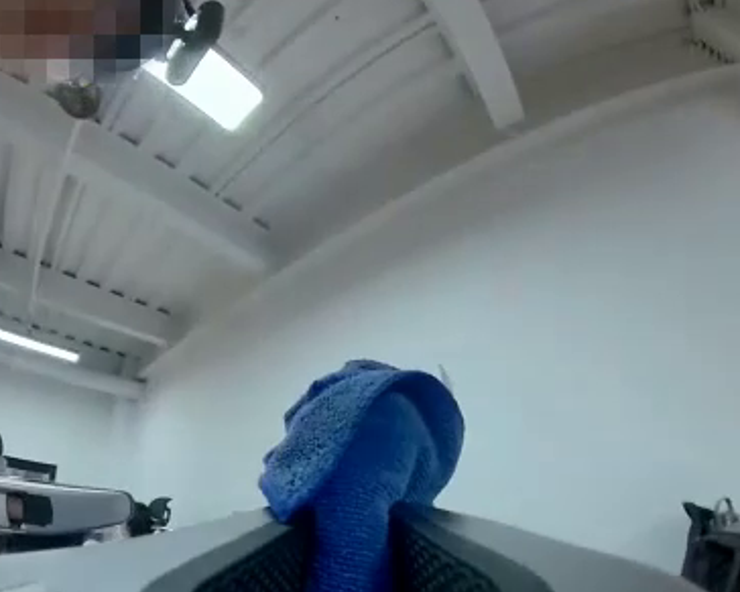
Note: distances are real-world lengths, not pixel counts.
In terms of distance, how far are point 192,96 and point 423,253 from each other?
1027mm

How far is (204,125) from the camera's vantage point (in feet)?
4.25

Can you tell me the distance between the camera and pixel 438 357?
1094 mm

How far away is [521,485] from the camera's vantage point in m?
0.74

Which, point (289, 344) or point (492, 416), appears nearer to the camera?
point (492, 416)

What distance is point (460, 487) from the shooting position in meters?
0.83

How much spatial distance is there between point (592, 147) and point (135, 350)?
4029mm

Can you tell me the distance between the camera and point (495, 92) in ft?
3.71

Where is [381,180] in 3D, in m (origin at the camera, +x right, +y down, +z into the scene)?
(0.057, -0.589, 1.555)

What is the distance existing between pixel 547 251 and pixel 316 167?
46.85 inches

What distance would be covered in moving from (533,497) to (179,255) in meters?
2.34

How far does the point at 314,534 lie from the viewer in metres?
0.08

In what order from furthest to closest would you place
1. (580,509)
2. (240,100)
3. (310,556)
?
(240,100)
(580,509)
(310,556)

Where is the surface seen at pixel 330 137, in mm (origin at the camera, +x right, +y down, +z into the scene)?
(-189, -790, 1481)

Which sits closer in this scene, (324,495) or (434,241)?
(324,495)

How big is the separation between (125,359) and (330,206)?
3.03 m

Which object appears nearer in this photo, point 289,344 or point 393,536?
point 393,536

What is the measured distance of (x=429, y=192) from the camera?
1.42m

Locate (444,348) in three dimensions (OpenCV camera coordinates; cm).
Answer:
(27.3, 18.8, 109.4)

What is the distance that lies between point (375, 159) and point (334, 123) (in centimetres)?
29.8

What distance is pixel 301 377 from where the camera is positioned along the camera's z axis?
1434 millimetres

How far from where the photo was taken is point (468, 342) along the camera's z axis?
3.455 ft

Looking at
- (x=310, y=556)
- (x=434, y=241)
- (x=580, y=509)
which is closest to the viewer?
(x=310, y=556)
